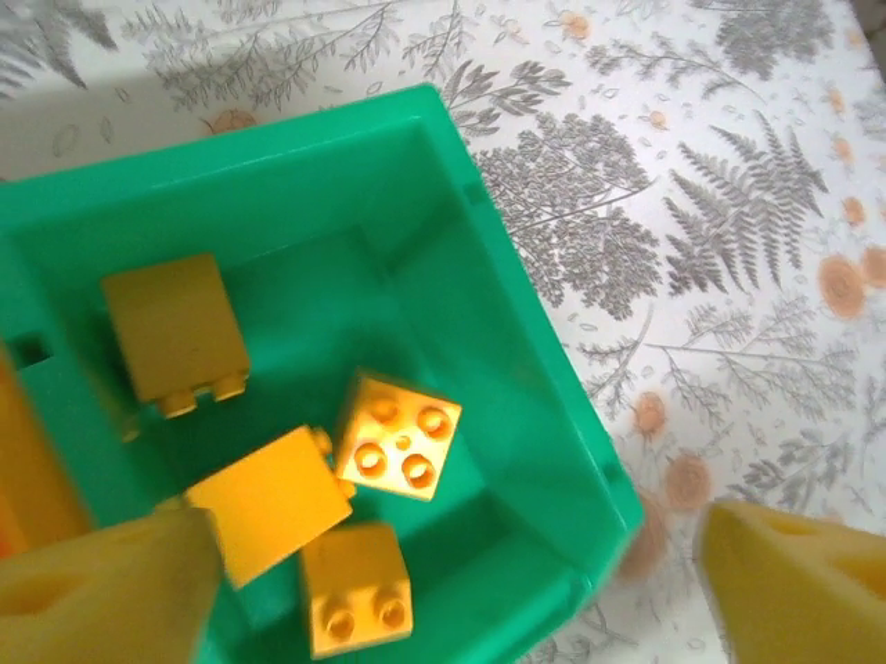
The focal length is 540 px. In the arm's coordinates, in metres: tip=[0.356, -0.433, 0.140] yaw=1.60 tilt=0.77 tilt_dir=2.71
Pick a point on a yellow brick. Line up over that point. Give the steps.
Yellow brick: at (355, 577)
Going straight down, the gripper lands at: (353, 497)
Gap right in the image ≈ 0.003 m
Gap up in the image ≈ -0.025 m
Image right, in the arm's axes = (cos(yaw), sin(yaw)) = (cos(1.60), sin(1.60)) = (-0.029, 1.000)
Image up, in the arm's axes = (-sin(yaw), cos(yaw)) = (-1.000, -0.029)
Move = gap right * image right + gap up * image up = 0.003 * (-0.029, 1.000) + (-0.025) * (-1.000, -0.029) = (0.025, 0.004) m
Target = tip + move = (0.356, -0.433) + (0.025, 0.004) = (0.381, -0.429) m
Length of the move = sqrt(0.025^2 + 0.004^2) = 0.025 m
Lined up already (within 0.02 m)? 0.025 >= 0.02, so no
